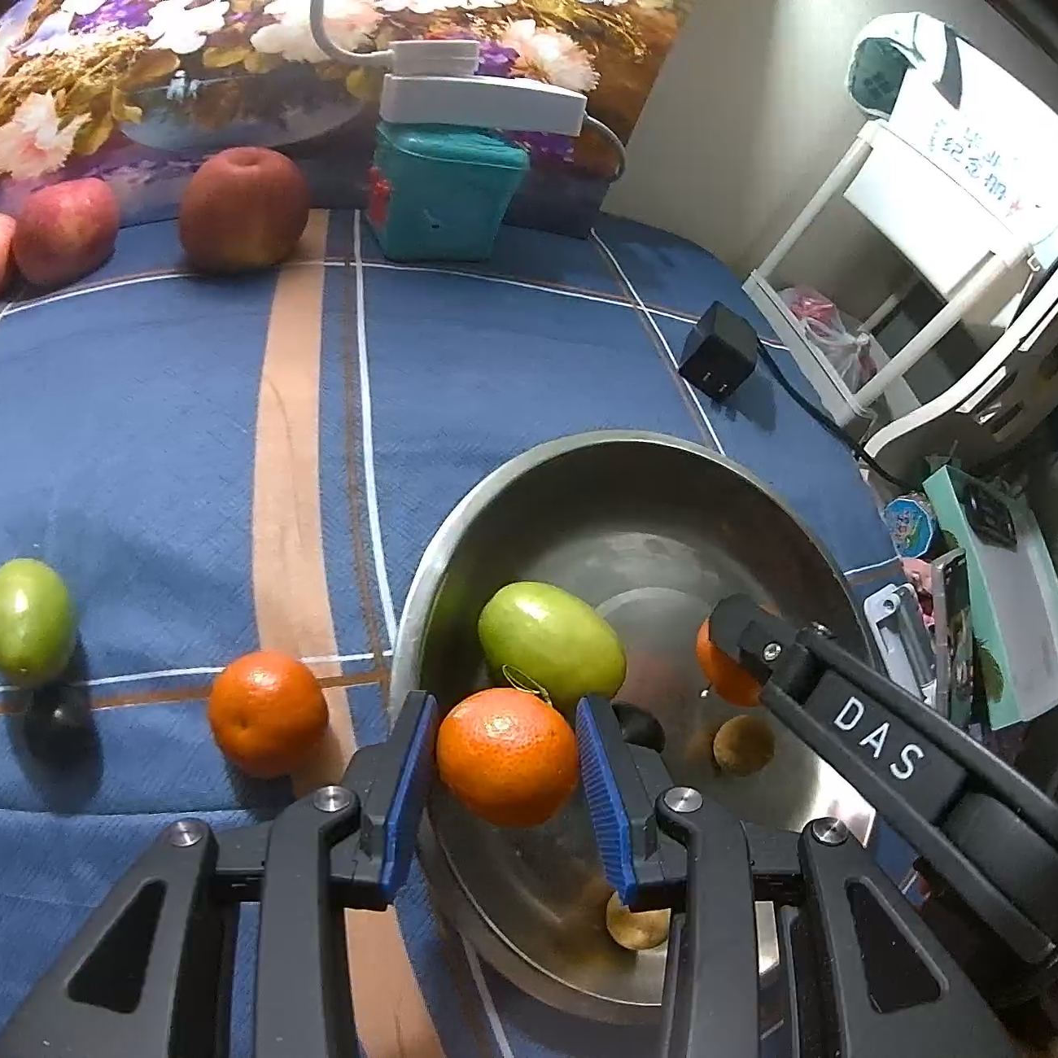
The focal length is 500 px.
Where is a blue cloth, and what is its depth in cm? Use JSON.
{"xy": [83, 427], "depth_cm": 15.2}
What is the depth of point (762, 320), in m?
0.397
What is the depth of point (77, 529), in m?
0.138
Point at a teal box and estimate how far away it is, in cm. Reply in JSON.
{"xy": [444, 185], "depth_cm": 21.3}
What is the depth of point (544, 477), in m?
0.179
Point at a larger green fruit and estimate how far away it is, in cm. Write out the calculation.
Pixel: (539, 630)
Edges: (482, 612), (624, 679)
Size in the image = √((624 − 482)² + (679 − 612)²) = 157 px
Actual size ≈ 4.9 cm
Distance = focal length × actual size / size in the image = 500 × 4.9 / 157 = 15.6 cm
